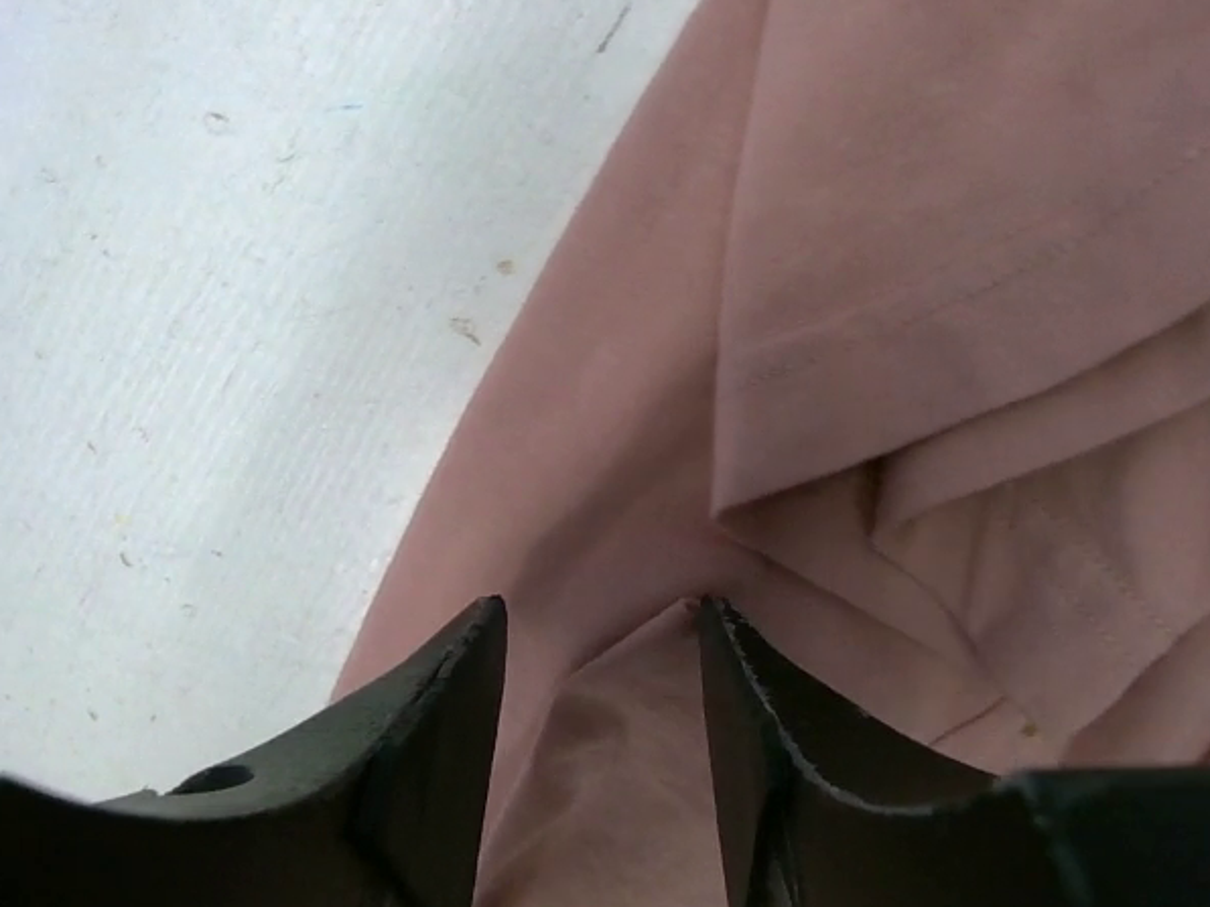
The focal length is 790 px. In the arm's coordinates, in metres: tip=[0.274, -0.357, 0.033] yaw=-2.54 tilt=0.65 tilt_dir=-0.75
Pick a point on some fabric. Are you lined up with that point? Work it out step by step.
Fabric: at (890, 356)
Where the gripper would land if lowered straight down: (621, 574)
Error right in the picture ≈ 0.048 m
Error up in the picture ≈ 0.047 m
Picture right, in the arm's axes = (cos(yaw), sin(yaw)) = (cos(-2.54), sin(-2.54)) = (-0.824, -0.566)
Picture up, in the arm's axes = (-sin(yaw), cos(yaw)) = (0.566, -0.824)
Move = error right × picture right + error up × picture up = 0.048 × (-0.824, -0.566) + 0.047 × (0.566, -0.824) = (-0.013, -0.066) m
Goal = tip + move = (0.274, -0.357) + (-0.013, -0.066) = (0.261, -0.423) m
Length of the move = √((-0.013)² + (-0.066)²) = 0.067 m
Lined up (within 0.02 m)? 0.067 ≥ 0.02, so no
